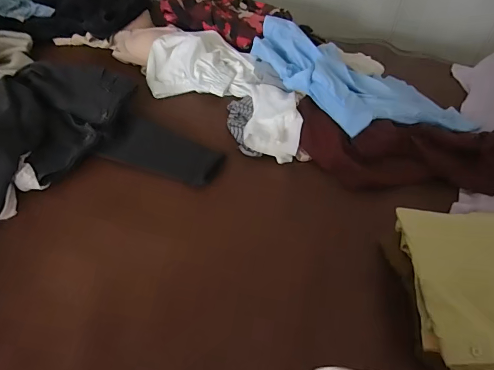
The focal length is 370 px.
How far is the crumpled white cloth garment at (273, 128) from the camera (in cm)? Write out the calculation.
Edges: (278, 87), (278, 163)
True size ≈ 16.9 cm
Apparent size = 163 - 87 = 76 px
Depth = focal length * true size / apparent size = 370 * 16.9 / 76 = 82.3 cm
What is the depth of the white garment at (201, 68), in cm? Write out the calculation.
Edges: (146, 64), (254, 62)
True size ≈ 28.7 cm
Apparent size = sqrt((254 - 146)^2 + (64 - 62)^2) = 108 px
Depth = focal length * true size / apparent size = 370 * 28.7 / 108 = 98.3 cm
